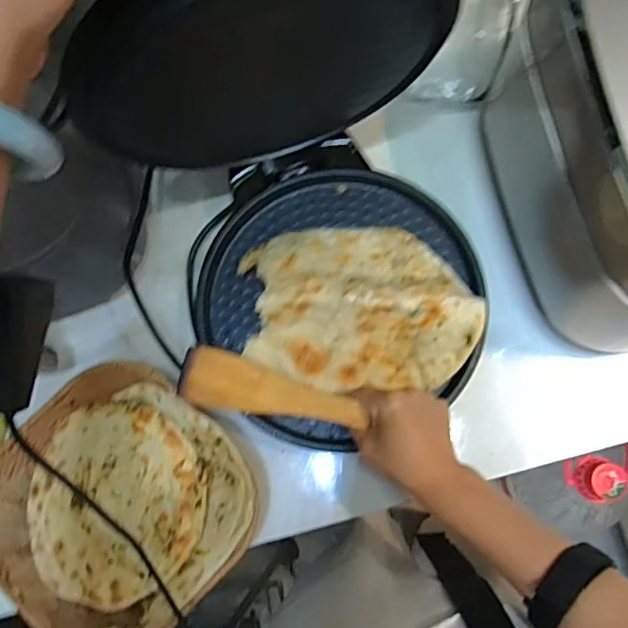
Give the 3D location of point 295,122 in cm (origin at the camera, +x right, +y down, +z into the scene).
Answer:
(-1.7, -18.3, 53.4)

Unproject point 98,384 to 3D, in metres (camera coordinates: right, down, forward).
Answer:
(-0.216, 0.071, 0.562)

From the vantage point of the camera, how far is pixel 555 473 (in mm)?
998

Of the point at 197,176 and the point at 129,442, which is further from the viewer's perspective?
the point at 197,176

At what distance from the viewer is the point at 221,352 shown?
488 millimetres

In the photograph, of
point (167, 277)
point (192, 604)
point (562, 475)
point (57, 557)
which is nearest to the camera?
point (192, 604)

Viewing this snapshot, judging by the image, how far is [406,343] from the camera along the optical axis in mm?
527

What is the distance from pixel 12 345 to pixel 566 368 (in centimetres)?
77.7

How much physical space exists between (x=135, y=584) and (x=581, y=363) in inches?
27.32

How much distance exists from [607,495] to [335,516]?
1.994ft

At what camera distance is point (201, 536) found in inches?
19.82

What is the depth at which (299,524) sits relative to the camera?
572 millimetres

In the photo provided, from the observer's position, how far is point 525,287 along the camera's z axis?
594mm

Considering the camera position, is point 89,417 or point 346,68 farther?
point 89,417

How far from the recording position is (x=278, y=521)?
1.879 ft

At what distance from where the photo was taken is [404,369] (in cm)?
53.4

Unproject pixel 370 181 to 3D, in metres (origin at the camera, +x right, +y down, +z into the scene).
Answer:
(0.062, -0.143, 0.596)

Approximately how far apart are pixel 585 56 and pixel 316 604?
49.5cm

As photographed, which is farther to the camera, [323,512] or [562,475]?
[562,475]

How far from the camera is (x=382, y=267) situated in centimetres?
54.6

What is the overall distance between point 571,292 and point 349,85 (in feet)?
0.985

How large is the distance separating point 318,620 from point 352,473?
0.159 meters

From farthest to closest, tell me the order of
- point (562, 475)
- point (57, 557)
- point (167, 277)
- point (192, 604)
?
point (562, 475) > point (167, 277) > point (57, 557) > point (192, 604)
